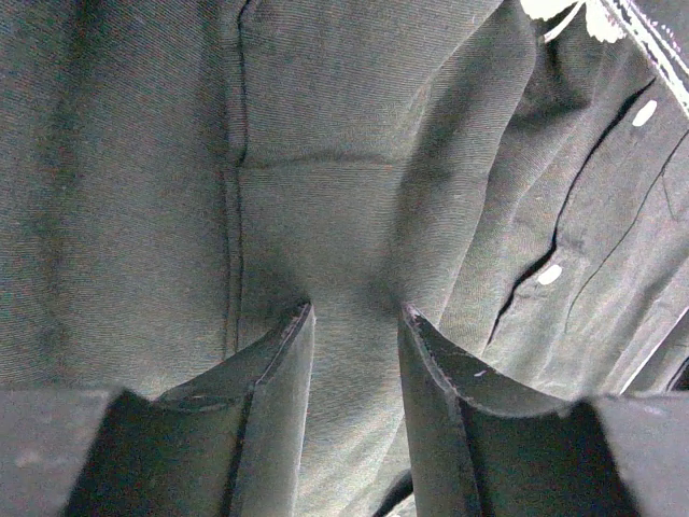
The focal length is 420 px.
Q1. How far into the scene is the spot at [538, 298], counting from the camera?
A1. 0.213 metres.

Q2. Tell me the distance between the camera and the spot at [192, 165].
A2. 0.101 metres.

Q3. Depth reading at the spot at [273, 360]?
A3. 0.092 metres.

